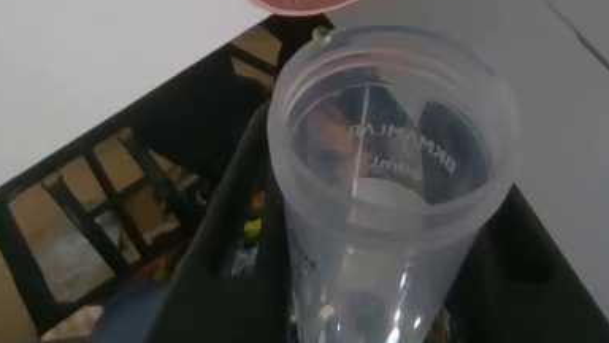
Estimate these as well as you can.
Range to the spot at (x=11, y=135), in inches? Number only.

12.5

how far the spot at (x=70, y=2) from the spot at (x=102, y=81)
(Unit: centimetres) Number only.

7.6

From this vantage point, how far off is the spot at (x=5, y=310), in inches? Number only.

48.1

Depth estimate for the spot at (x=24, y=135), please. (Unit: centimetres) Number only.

32.5

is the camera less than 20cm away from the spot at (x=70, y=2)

nope

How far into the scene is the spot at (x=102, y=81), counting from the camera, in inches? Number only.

12.8

